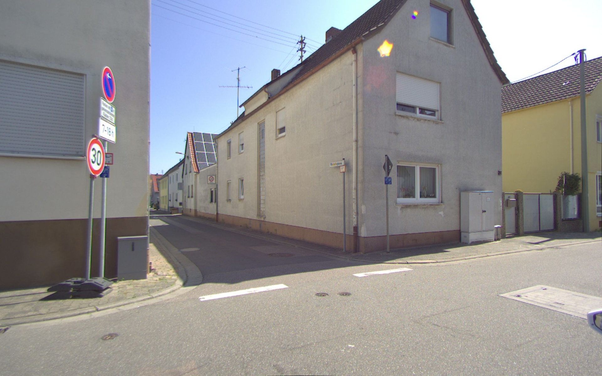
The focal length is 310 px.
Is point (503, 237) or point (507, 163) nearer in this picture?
point (503, 237)

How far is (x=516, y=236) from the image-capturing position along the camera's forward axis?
12.0 metres

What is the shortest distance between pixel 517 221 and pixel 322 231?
856 centimetres

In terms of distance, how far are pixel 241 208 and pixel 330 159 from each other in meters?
9.21

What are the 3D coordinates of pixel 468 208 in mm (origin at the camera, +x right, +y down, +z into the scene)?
(5698, 597, 10662)

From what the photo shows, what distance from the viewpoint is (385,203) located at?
9.36 meters

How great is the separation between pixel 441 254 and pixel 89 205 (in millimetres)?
8185

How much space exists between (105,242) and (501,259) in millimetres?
8888

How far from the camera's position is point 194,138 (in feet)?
113

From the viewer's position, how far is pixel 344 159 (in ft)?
31.3

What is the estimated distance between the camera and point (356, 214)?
354 inches

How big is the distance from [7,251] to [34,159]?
1522 mm

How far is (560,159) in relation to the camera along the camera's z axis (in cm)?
1638

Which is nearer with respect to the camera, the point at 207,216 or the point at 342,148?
the point at 342,148

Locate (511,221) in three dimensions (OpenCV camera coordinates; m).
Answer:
(8.68, 1.26, 12.86)

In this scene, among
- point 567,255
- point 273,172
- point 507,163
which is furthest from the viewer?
point 507,163

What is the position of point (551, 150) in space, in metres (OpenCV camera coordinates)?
(13.46, -2.08, 16.71)

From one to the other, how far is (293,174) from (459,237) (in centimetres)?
647

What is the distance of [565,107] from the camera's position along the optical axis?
16113 millimetres

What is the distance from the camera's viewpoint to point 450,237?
10.9 metres

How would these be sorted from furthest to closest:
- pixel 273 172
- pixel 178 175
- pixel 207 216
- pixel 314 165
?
1. pixel 178 175
2. pixel 207 216
3. pixel 273 172
4. pixel 314 165

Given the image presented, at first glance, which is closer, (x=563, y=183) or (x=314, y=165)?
(x=314, y=165)

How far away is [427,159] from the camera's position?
1023cm
